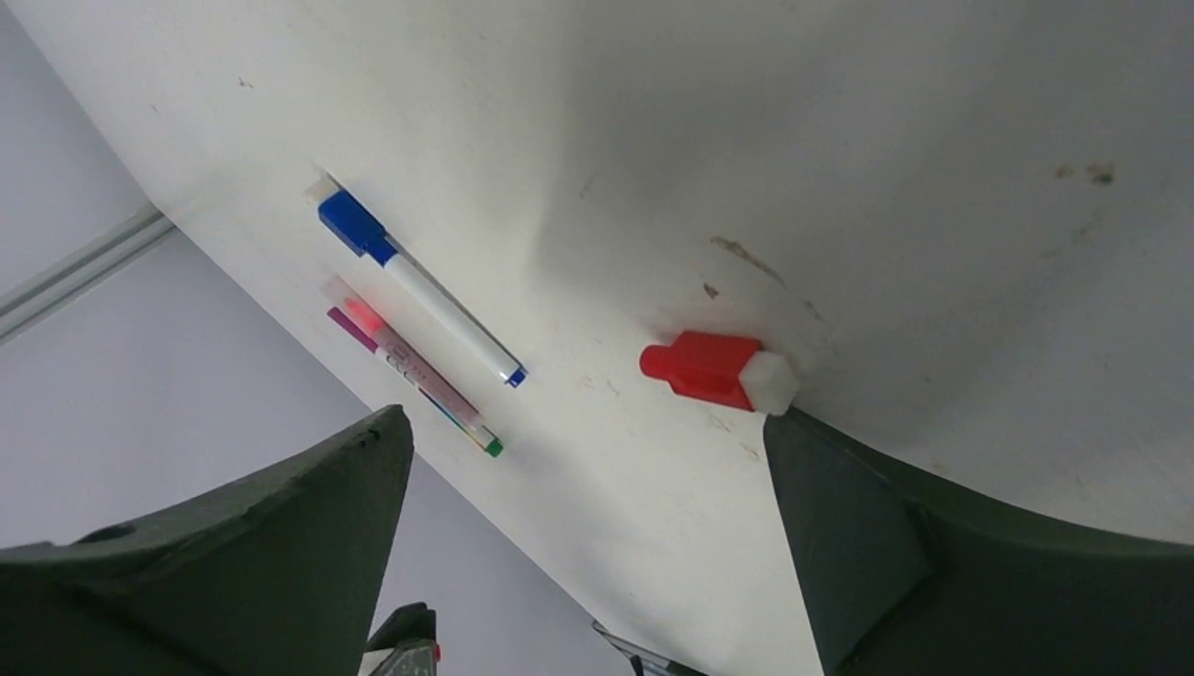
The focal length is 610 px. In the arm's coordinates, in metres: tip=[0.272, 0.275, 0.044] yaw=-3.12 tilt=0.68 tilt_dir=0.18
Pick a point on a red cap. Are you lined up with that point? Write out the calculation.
Red cap: pixel (703, 359)
Spot straight below the gripper: (642, 360)
Gap right in the image: about 0.015 m
Gap up in the image: about 0.014 m
Image right, in the arm's axes = (cos(yaw), sin(yaw)) = (cos(-3.12), sin(-3.12)) = (-1.000, -0.022)
Image up, in the arm's axes = (-sin(yaw), cos(yaw)) = (0.022, -1.000)
Move = gap right * image right + gap up * image up = 0.015 * (-1.000, -0.022) + 0.014 * (0.022, -1.000) = (-0.015, -0.014) m
Goal = tip + move = (0.272, 0.275) + (-0.015, -0.014) = (0.257, 0.261) m
Distance to move = sqrt((-0.015)^2 + (-0.014)^2) = 0.021 m
Lined up (within 0.02 m)? 0.021 >= 0.02, so no
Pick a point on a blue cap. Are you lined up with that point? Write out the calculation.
Blue cap: pixel (345, 217)
Spot straight below the gripper: (642, 360)
Gap right in the image: about -0.142 m
Gap up in the image: about -0.035 m, after correcting for the viewing angle (in raw pixels, the point is above the landing spot)
Image right, in the arm's axes = (cos(yaw), sin(yaw)) = (cos(-3.12), sin(-3.12)) = (-1.000, -0.022)
Image up, in the arm's axes = (-sin(yaw), cos(yaw)) = (0.022, -1.000)
Move = gap right * image right + gap up * image up = -0.142 * (-1.000, -0.022) + (-0.035) * (0.022, -1.000) = (0.141, 0.038) m
Goal = tip + move = (0.272, 0.275) + (0.141, 0.038) = (0.413, 0.313) m
Distance to move = sqrt(0.141^2 + 0.038^2) = 0.146 m
Lined up (within 0.02 m)? 0.146 >= 0.02, so no
